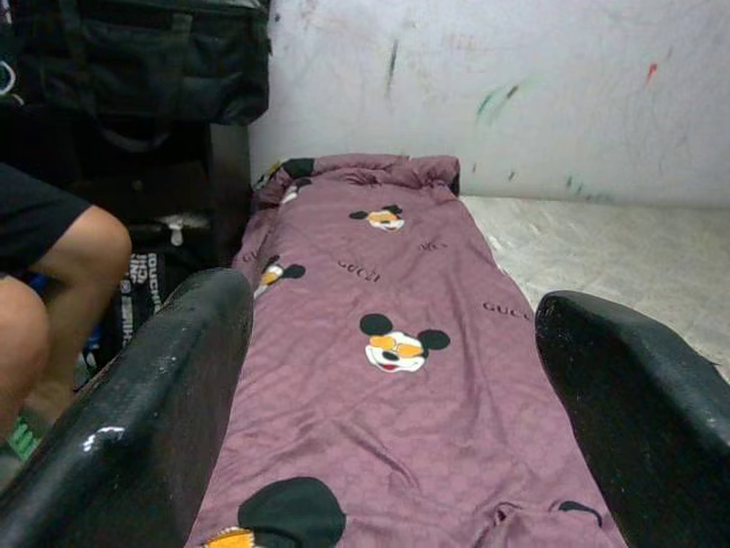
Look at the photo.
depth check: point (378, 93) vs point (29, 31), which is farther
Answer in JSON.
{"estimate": "point (378, 93)"}
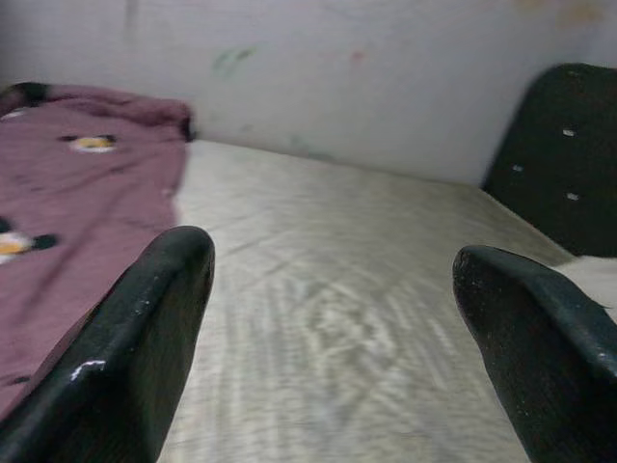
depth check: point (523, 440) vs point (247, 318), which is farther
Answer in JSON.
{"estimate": "point (247, 318)"}
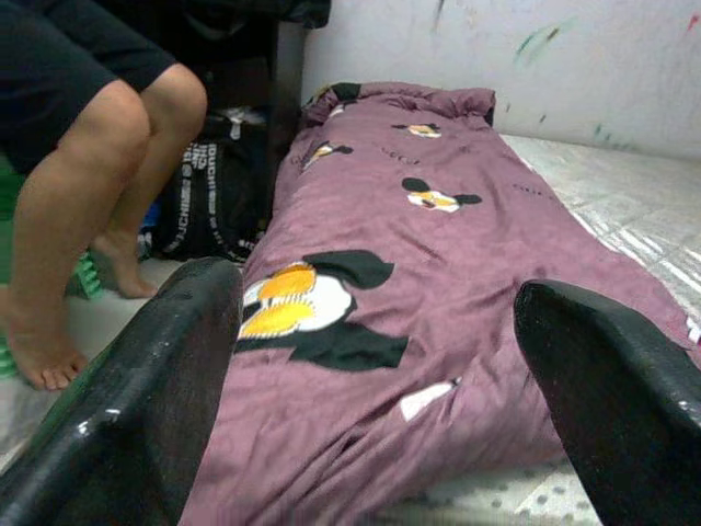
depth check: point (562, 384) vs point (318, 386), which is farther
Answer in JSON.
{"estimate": "point (318, 386)"}
